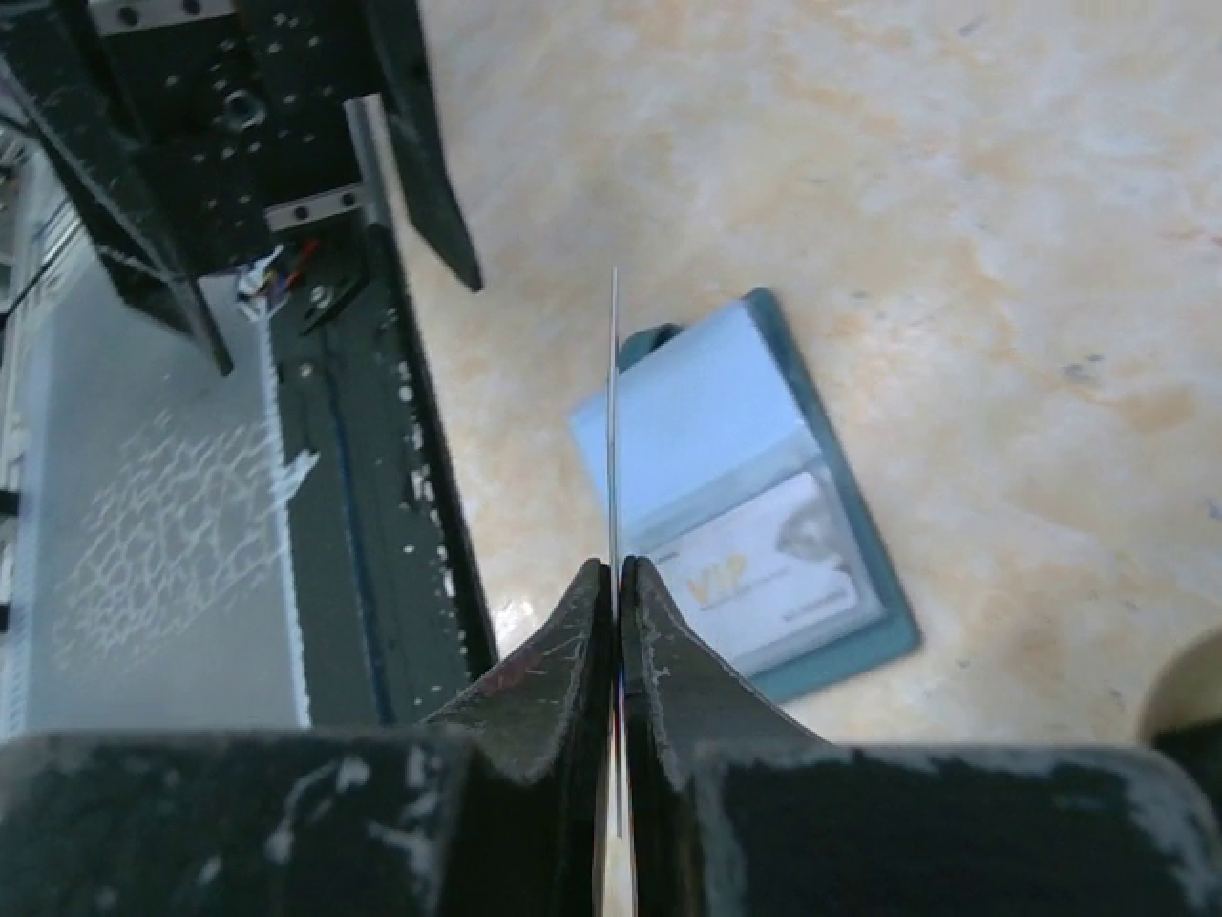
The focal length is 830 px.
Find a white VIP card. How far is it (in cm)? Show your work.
Position in the image: (762, 568)
Edges: (733, 511), (806, 650)
Apparent span = √((806 − 733)² + (650 − 511)²) = 157 px
True span ≈ 5.8 cm
Distance from the camera = focal length × true span ÷ apparent span = 830 × 5.8 ÷ 157 = 30.7 cm
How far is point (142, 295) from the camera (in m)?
0.295
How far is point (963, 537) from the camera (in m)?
0.276
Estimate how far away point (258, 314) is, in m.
0.598
